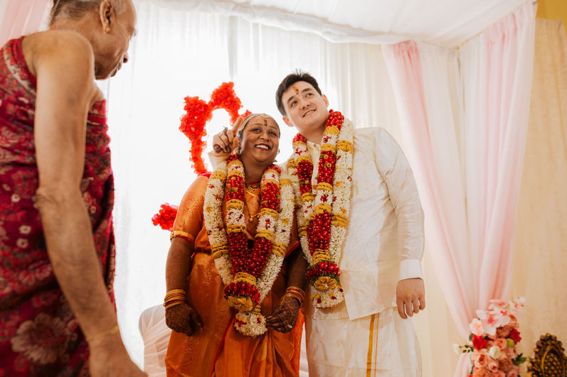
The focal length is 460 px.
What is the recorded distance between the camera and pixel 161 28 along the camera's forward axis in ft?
12.0

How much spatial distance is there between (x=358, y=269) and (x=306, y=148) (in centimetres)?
74

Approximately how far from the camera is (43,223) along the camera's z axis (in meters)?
0.87

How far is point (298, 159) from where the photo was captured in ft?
7.97

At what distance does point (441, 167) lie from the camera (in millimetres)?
4061

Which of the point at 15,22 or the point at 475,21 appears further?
the point at 475,21

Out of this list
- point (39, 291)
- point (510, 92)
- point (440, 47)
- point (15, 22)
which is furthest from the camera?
point (440, 47)

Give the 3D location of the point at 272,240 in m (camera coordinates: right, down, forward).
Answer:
(-0.05, 0.24, 2.14)

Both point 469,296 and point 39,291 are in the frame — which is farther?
point 469,296

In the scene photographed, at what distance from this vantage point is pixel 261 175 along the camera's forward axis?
7.90ft

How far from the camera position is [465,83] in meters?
4.36

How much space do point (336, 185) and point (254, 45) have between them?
2.11 meters

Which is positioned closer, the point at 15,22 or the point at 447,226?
the point at 15,22

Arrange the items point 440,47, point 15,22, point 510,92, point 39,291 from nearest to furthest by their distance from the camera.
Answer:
1. point 39,291
2. point 15,22
3. point 510,92
4. point 440,47

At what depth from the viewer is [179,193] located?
3455mm

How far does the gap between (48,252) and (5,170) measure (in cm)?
21

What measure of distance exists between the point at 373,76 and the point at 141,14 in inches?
82.1

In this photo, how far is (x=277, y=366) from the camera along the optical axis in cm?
206

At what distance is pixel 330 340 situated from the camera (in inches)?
79.6

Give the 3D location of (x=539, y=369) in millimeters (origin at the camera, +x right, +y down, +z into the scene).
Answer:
(1593, 1131, 2900)

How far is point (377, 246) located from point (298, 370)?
0.76 m

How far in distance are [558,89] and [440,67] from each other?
106 centimetres

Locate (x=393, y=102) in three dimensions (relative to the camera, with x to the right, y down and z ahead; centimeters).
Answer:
(101, -79, 428)
